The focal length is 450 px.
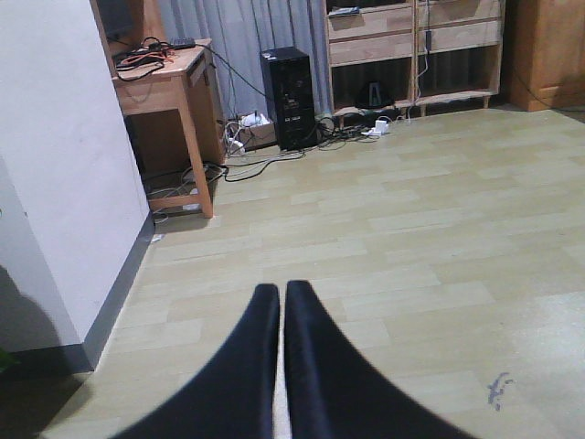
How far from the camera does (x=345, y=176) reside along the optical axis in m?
2.511

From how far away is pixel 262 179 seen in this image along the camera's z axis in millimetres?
2597

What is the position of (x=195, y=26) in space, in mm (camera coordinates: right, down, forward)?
(-622, -1271, 3306)

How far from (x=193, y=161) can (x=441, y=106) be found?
2.141 m

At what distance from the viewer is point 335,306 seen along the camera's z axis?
1.527 m

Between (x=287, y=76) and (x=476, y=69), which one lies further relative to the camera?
(x=476, y=69)

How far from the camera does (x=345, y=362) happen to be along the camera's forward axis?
79mm

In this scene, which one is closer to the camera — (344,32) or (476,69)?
(344,32)

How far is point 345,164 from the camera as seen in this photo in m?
2.666

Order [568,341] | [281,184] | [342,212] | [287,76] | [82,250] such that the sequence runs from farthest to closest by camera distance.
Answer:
[287,76], [281,184], [342,212], [82,250], [568,341]

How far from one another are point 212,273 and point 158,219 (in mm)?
627

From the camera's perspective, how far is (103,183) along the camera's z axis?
1670mm

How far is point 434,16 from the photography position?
9.717 ft

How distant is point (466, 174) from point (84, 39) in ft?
6.084

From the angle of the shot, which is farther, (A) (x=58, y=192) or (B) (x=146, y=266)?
(B) (x=146, y=266)

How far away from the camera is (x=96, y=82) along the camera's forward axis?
1741mm

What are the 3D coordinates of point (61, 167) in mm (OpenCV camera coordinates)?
(-663, -101, 1382)

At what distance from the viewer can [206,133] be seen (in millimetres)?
2843

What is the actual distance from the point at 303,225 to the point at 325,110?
1736 mm

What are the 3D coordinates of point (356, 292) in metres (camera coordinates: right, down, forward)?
(0.266, 0.319, 1.586)

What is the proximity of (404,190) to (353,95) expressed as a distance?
1.466 m

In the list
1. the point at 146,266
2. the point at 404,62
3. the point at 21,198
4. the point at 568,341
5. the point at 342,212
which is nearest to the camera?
the point at 21,198

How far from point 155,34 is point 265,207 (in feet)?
4.906
